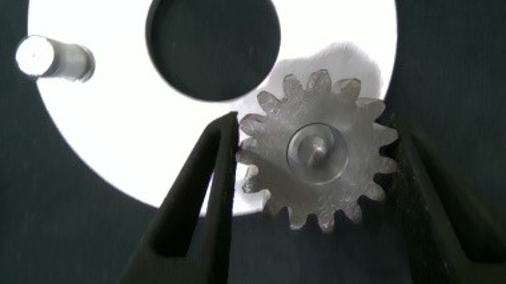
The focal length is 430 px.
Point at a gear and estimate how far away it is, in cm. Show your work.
Location: (309, 154)
Edges: (317, 71), (317, 219)
Apparent span = 219 − 71 = 148 px
Real span ≈ 3.9 cm
Distance = focal length × real span / apparent span = 430 × 3.9 / 148 = 11.3 cm
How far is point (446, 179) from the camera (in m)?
0.096
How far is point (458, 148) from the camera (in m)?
0.174
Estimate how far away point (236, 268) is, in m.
0.178
